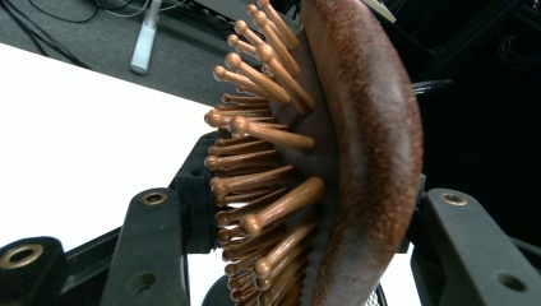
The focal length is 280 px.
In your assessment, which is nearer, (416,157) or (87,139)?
(416,157)

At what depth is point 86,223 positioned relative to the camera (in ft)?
0.65

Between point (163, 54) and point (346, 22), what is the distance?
1493 millimetres

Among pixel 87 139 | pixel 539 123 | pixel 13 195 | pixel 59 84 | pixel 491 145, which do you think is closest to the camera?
pixel 13 195

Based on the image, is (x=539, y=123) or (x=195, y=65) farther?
(x=195, y=65)

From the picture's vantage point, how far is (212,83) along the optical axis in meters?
1.44

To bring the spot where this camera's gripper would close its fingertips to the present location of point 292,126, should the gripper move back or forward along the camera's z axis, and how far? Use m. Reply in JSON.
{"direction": "back", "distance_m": 0.031}

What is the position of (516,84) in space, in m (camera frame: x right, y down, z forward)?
(0.894, -0.248, 1.000)

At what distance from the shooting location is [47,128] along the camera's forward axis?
22.3 cm

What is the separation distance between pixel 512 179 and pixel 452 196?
125.0cm

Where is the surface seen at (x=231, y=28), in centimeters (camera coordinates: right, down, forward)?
(-26.8, -85.7, 190.3)

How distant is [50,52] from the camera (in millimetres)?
1037

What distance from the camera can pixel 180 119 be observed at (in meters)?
0.33

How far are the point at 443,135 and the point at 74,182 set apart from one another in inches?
51.62

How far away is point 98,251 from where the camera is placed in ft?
0.22

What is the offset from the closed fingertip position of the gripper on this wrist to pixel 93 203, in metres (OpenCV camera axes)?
(-0.143, 0.036, 0.096)

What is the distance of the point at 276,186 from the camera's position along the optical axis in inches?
3.14

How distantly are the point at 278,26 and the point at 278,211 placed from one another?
55mm

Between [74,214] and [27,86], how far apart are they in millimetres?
148

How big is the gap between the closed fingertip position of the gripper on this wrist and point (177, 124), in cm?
24.6

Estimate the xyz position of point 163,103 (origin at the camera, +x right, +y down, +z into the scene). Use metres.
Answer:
(-0.129, -0.059, 0.334)

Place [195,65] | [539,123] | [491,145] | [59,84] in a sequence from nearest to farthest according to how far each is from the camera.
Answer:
[59,84] → [539,123] → [491,145] → [195,65]

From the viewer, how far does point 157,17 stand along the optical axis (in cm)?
137.3

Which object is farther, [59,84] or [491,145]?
[491,145]

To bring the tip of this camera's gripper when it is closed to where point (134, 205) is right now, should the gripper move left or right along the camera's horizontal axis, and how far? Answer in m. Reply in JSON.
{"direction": "left", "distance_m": 0.046}

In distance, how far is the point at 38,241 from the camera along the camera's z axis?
61 millimetres

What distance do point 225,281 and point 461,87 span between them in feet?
4.19
